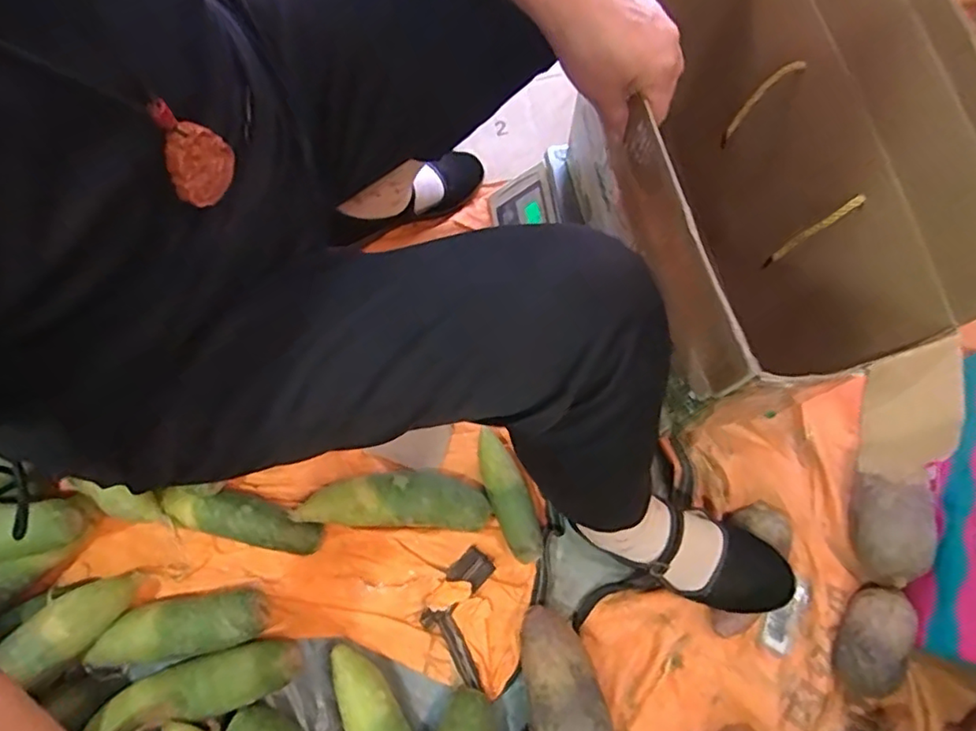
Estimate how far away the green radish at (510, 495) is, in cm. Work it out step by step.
Endpoints: (482, 428), (535, 562)
Physical span ≈ 16.2 cm
Apparent span = √((535 - 482)² + (562 - 428)²) = 144 px
Focal length ≈ 600 px
Distance from the camera = focal length × physical span / apparent span = 600 × 16.2 / 144 = 67.5 cm
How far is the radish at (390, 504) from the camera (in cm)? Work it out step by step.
Endpoints: (296, 506), (493, 513)
Physical span ≈ 22.0 cm
Apparent span = √((493 - 296)² + (513 - 506)²) = 197 px
Distance from the camera = focal length × physical span / apparent span = 600 × 22.0 / 197 = 67.0 cm
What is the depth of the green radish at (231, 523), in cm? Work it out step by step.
Endpoints: (159, 494), (321, 539)
Physical span ≈ 18.6 cm
Apparent span = √((321 - 159)² + (539 - 494)²) = 168 px
Distance from the camera = focal length × physical span / apparent span = 600 × 18.6 / 168 = 66.4 cm
